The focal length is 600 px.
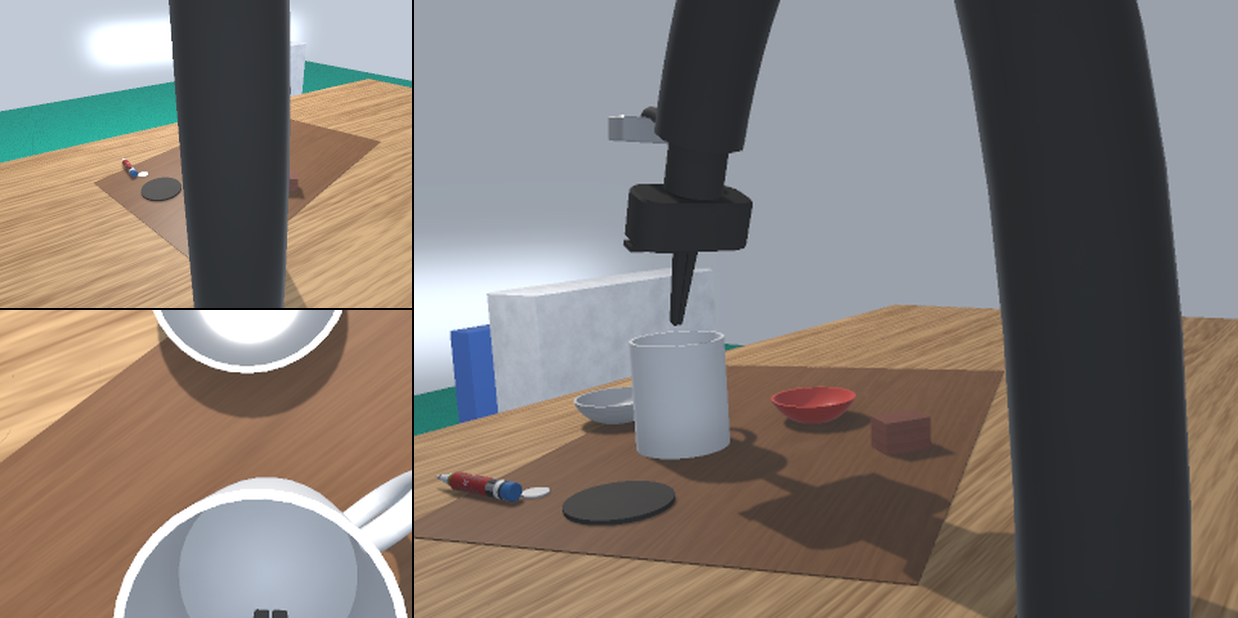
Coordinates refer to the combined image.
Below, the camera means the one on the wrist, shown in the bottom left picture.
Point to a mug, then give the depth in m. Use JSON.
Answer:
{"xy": [269, 567], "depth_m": 0.281}

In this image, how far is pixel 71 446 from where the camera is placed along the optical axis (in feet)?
0.974

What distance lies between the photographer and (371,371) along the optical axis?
278 millimetres

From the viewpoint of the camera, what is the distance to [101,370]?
0.296 metres

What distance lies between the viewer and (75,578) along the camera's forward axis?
0.297 m
